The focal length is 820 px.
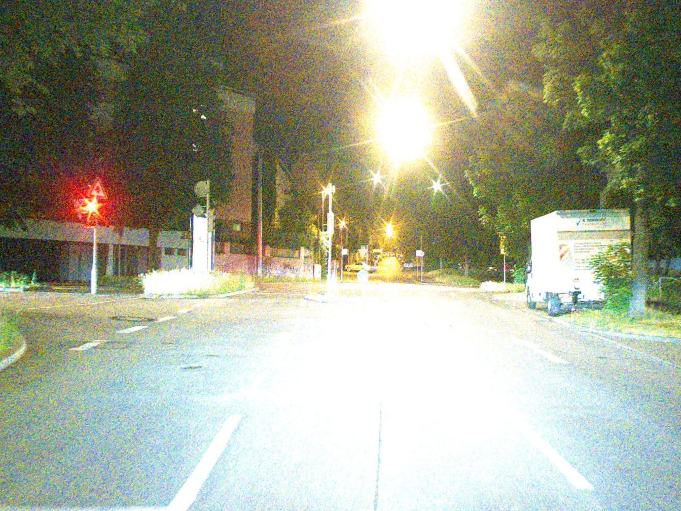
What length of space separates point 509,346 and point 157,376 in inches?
294

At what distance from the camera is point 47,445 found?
6.84m

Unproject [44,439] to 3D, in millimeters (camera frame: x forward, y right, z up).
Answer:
(7042, -2459, -1460)

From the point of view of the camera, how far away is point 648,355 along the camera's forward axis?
14261mm

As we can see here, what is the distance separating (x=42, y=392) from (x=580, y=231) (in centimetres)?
1745

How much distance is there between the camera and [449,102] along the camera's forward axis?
3672 cm

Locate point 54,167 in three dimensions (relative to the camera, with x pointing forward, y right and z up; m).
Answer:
(36.75, -12.42, 3.66)

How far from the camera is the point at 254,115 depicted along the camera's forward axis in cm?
6637

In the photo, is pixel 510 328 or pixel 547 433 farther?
pixel 510 328

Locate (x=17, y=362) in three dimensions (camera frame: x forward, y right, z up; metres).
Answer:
(11.82, -4.49, -1.42)

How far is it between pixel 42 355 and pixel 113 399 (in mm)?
4278

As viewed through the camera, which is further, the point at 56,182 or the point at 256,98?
the point at 256,98

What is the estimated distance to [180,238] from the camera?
56.7 meters

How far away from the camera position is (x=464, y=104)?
3688cm

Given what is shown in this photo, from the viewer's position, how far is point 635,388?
1005 cm

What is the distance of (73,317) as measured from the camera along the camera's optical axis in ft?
64.6

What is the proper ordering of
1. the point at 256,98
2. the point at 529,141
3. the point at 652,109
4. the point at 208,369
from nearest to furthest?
the point at 208,369, the point at 652,109, the point at 529,141, the point at 256,98

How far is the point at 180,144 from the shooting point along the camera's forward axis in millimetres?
42330

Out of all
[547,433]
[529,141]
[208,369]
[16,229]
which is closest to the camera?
[547,433]

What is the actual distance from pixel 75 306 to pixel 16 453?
59.7ft

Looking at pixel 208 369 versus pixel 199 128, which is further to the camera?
pixel 199 128

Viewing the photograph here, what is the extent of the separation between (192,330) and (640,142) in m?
10.7

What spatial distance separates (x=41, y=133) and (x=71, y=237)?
15.5 meters
